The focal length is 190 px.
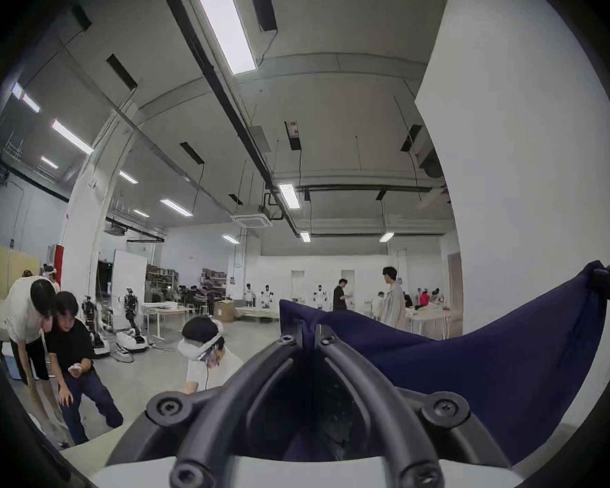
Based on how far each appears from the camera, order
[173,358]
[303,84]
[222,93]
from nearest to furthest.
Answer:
[222,93], [173,358], [303,84]

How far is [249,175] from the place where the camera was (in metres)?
6.608

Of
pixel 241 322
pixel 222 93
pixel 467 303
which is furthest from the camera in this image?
pixel 241 322

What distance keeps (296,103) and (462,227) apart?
429.5cm

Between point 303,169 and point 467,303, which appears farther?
point 303,169

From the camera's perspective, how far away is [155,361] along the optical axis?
229.1 centimetres

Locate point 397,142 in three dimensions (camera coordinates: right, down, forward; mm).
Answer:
(2635, -2922, 4706)

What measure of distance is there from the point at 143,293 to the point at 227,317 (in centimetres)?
342.0

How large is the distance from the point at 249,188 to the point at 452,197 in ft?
24.158

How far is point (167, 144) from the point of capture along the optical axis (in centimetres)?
450.1

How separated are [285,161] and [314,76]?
3.070 meters

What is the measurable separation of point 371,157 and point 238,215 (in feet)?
14.429

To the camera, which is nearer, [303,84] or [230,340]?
[303,84]

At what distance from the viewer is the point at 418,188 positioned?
13.454ft

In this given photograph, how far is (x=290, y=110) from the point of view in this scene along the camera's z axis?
12.864ft

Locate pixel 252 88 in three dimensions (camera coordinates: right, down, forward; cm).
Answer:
(-115.0, -334.4, 324.8)

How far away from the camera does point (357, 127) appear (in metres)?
4.380

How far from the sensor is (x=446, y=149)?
1.069m

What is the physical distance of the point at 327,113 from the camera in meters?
3.985

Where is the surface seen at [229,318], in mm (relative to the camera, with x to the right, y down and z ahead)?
(-2915, 2849, 6759)

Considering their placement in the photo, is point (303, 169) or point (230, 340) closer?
point (230, 340)

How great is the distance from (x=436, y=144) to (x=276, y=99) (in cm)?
383.7

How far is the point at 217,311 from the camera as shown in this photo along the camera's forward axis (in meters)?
6.591
